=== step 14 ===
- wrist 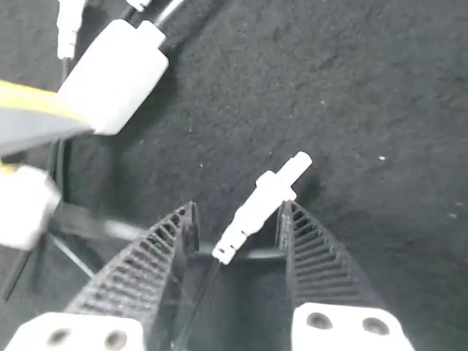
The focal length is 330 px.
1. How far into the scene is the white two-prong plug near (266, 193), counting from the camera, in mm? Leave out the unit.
128
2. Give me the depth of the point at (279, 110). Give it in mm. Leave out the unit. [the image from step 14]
151
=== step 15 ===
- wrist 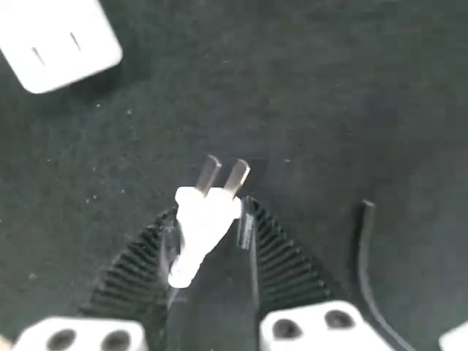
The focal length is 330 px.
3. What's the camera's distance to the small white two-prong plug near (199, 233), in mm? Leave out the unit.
122
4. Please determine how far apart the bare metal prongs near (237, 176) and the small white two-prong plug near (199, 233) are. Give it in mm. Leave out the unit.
26
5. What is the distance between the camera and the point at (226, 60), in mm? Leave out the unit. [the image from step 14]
163
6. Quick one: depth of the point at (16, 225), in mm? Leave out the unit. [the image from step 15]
141
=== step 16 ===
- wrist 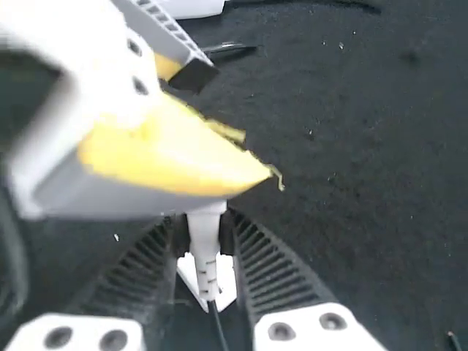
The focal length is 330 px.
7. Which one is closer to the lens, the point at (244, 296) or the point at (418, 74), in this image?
point at (244, 296)
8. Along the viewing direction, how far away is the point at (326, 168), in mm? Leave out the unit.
211
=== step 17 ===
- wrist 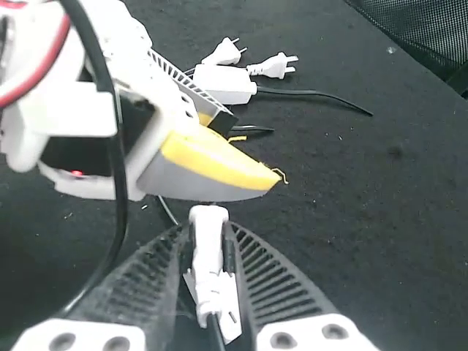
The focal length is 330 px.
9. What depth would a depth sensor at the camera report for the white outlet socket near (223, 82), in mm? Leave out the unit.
280
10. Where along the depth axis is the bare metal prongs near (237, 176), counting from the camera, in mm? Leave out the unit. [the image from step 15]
128
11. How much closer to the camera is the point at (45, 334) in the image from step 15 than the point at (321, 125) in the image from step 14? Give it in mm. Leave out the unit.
74
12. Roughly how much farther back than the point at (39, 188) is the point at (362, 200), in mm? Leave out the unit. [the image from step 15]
24
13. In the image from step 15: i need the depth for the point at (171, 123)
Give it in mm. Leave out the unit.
134
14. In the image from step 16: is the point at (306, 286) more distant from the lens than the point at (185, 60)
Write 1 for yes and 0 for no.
0
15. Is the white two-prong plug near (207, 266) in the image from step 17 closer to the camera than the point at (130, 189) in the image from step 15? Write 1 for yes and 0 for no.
1
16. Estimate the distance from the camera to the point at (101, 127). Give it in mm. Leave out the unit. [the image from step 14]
163
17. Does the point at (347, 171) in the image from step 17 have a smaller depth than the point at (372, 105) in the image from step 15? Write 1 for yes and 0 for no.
0
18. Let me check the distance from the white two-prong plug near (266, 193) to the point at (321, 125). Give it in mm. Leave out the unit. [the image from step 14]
42
